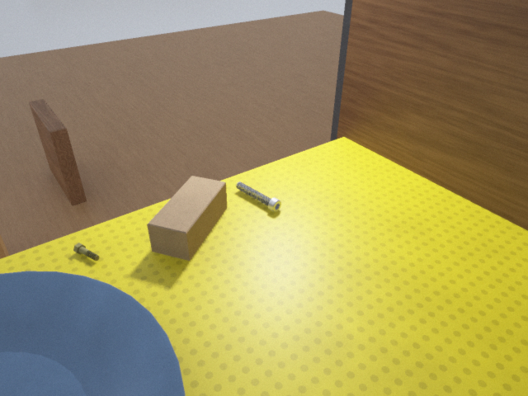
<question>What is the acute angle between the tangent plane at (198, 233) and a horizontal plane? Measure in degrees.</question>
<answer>90</answer>
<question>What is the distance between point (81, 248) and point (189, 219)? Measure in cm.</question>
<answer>9.2</answer>
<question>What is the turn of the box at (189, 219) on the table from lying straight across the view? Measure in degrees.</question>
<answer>71</answer>
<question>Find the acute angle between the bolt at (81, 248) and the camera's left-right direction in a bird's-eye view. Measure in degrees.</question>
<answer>32</answer>
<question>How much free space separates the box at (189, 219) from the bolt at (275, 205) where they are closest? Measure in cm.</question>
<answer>2.4</answer>
